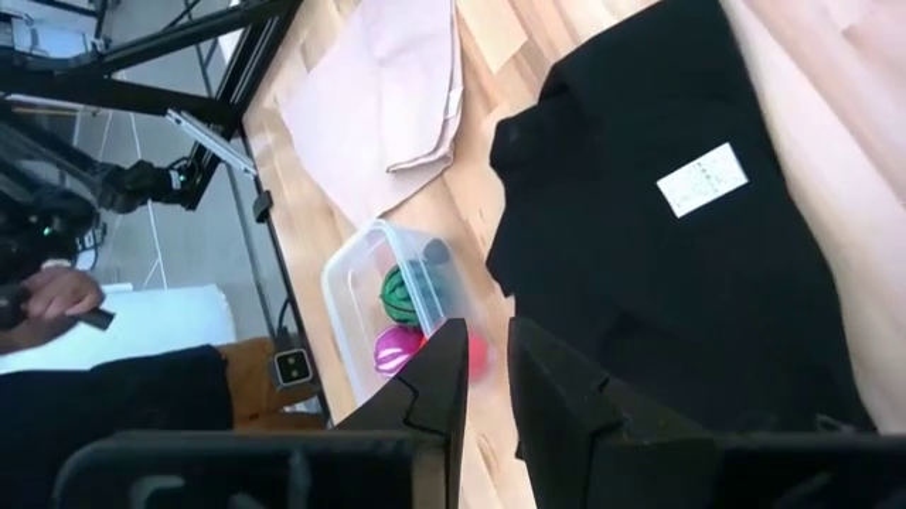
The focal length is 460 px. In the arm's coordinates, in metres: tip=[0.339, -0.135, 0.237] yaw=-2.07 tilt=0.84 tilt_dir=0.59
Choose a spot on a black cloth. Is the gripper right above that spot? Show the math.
Black cloth: pixel (690, 297)
Where the gripper would land: (741, 289)
Offset right in the picture ≈ -0.027 m
Offset up in the picture ≈ -0.007 m
Picture right, in the arm's axes = (cos(yaw), sin(yaw)) = (cos(-2.07), sin(-2.07)) = (-0.479, -0.878)
Picture up, in the arm's axes = (-sin(yaw), cos(yaw)) = (0.878, -0.479)
Move = offset right × picture right + offset up × picture up = -0.027 × (-0.479, -0.878) + (-0.007) × (0.878, -0.479) = (0.007, 0.027) m
New position = tip + move = (0.339, -0.135) + (0.007, 0.027) = (0.346, -0.108) m
Length of the move = √(0.007² + 0.027²) = 0.028 m
Lined up (within 0.02 m)? 0.028 ≥ 0.02, so no
